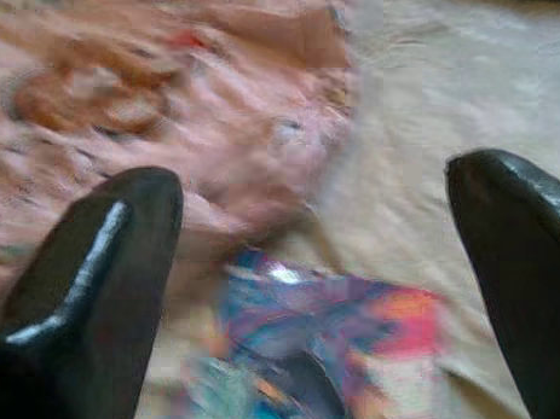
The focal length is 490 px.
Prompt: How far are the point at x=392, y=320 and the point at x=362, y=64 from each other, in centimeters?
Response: About 42.7 cm apart.

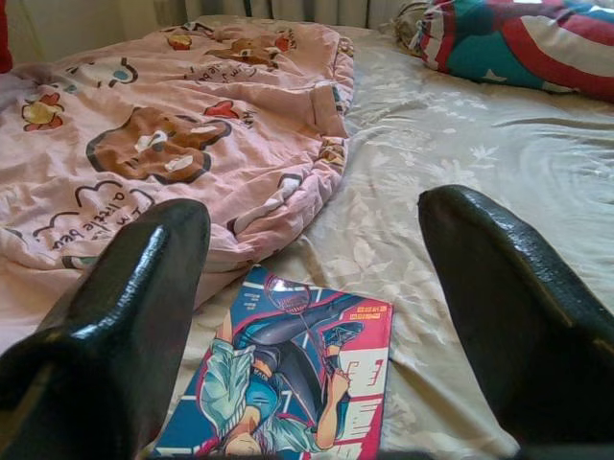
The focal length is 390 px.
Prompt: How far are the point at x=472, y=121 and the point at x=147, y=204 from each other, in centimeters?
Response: About 62.4 cm apart.

